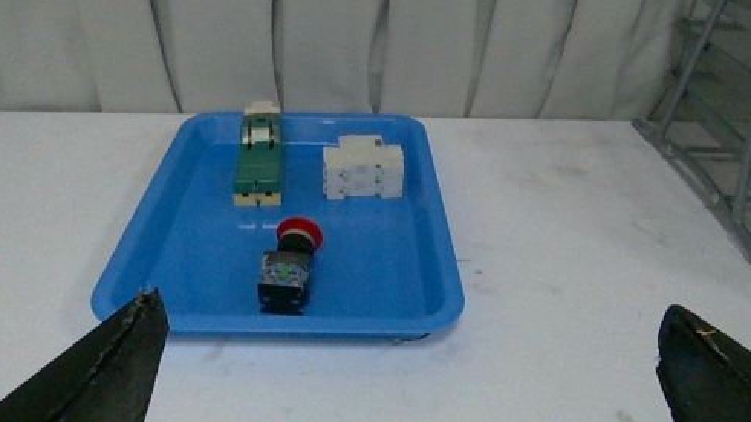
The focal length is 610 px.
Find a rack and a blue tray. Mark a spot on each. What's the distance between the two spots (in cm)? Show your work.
Rack: pixel (725, 135), depth ≈ 59.9 cm
Blue tray: pixel (386, 275), depth ≈ 50.6 cm
Difference in the image plane ≈ 36.3 cm
Depth difference = 59.9 - 50.6 = 9.3 cm
Distance = sqrt(difference in the image plane^2 + depth difference^2) = sqrt(36.3^2 + 9.3^2) = 37.5 cm
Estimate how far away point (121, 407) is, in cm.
8.5
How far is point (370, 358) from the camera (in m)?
0.43
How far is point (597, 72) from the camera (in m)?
0.70
